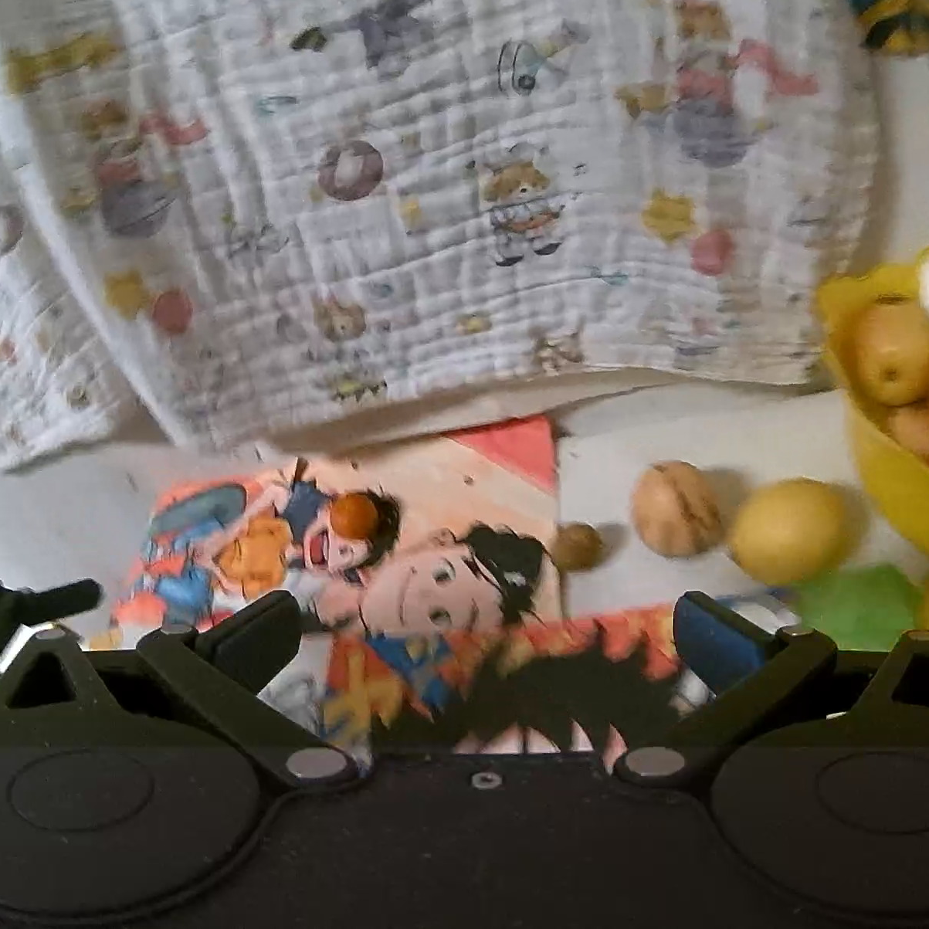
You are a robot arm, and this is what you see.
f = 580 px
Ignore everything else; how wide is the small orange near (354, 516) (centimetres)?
I'd estimate 3.4 cm.
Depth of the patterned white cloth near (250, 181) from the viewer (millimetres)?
267 mm from the camera.
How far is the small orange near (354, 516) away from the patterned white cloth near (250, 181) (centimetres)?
Roughly 22.5 cm in a straight line.
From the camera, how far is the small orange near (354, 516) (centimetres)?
Approximately 38.4 cm.
